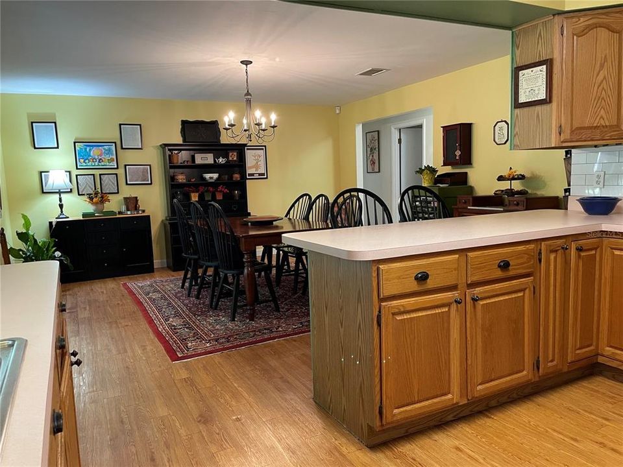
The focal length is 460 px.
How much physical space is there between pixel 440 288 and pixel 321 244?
1.76 ft

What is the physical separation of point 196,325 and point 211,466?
1867 millimetres

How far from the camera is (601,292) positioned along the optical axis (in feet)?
8.19

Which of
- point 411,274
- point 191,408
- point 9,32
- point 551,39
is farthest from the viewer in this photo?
point 9,32

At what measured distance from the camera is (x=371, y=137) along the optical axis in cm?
754

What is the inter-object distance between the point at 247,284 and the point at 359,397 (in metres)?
1.88

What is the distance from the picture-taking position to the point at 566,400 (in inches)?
91.5

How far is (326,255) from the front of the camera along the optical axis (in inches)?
81.5

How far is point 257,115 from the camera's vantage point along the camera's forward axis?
4.48m

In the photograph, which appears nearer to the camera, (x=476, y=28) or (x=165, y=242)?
(x=476, y=28)

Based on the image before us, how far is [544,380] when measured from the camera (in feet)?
7.84

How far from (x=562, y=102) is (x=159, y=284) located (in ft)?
14.1

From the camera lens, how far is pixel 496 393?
2199mm

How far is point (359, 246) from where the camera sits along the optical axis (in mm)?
1867

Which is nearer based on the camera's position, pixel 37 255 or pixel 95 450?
pixel 95 450

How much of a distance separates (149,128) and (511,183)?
4.56 metres

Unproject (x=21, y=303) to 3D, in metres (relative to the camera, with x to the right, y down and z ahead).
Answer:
(-0.83, 0.20, 1.33)

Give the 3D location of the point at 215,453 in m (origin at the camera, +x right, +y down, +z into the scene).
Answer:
(-0.41, 0.94, 1.97)

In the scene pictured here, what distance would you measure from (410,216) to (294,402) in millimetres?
2462

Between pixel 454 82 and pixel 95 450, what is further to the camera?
pixel 454 82

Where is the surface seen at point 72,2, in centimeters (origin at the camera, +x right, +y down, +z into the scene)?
(-149, -144, 287)

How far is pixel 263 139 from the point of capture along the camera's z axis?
6.90m

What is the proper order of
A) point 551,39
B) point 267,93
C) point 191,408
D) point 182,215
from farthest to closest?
point 267,93 → point 182,215 → point 551,39 → point 191,408
